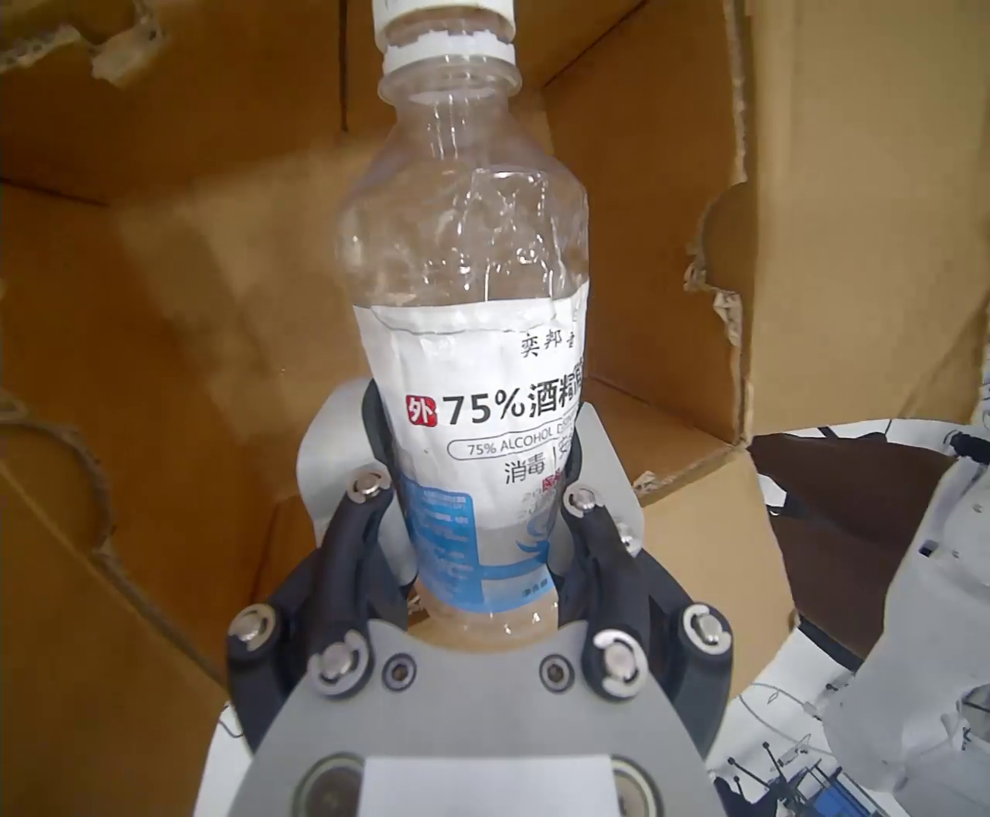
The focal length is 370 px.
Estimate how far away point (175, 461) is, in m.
0.18
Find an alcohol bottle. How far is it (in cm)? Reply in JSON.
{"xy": [464, 308], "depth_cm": 7.6}
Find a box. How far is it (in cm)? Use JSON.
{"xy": [153, 324], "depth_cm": 21.1}
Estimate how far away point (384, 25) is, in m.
0.07
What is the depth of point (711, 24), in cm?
13.7
